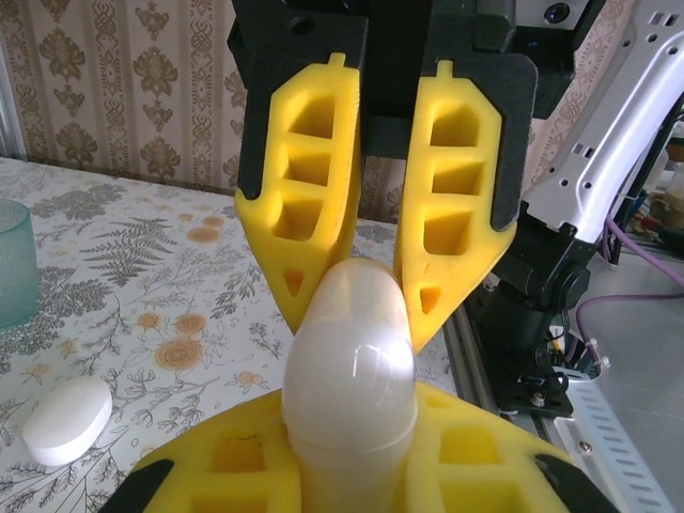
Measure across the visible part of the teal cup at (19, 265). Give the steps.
True size ≈ 10.6 cm
Edge pixels: (19, 203), (19, 324)
Apparent size = 324 - 203 = 121 px
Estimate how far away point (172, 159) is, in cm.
70.0
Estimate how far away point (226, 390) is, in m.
0.344
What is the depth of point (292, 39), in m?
0.100
